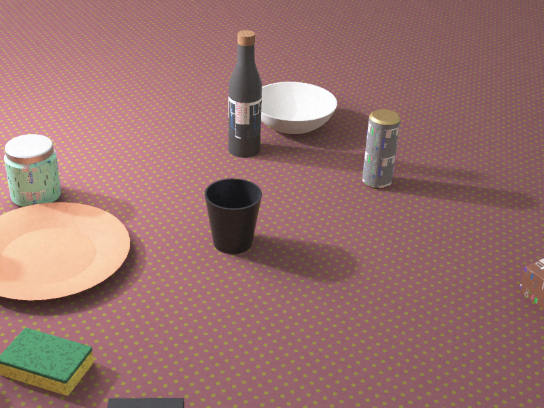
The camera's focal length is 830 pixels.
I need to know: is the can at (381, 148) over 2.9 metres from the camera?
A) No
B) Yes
A)
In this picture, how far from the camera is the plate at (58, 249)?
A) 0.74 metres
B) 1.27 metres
B)
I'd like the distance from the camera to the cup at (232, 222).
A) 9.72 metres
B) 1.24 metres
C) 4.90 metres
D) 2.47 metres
B)
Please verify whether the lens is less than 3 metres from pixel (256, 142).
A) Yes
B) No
A)
